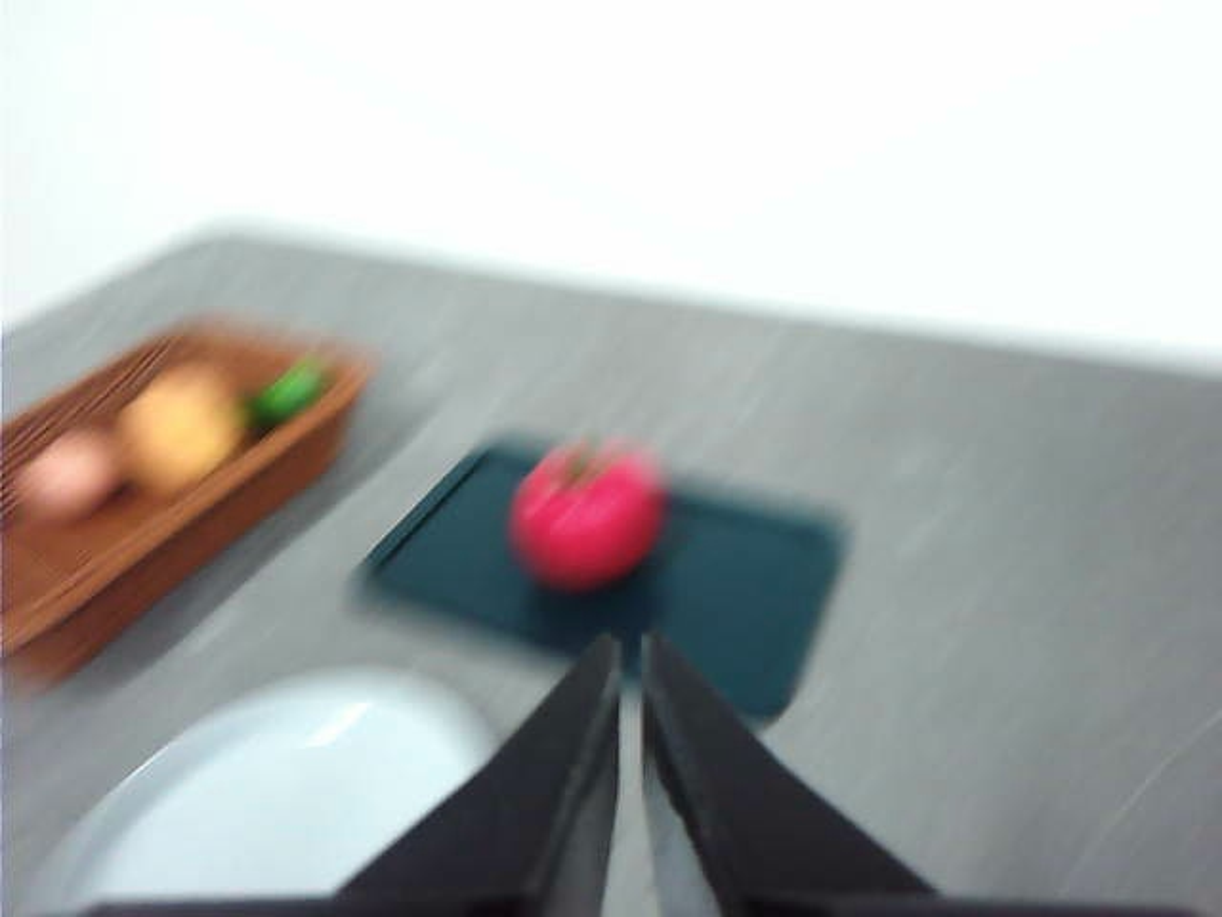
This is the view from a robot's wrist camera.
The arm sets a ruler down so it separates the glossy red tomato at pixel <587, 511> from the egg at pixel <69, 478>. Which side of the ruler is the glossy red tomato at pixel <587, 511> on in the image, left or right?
right
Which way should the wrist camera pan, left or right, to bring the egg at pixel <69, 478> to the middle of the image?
left
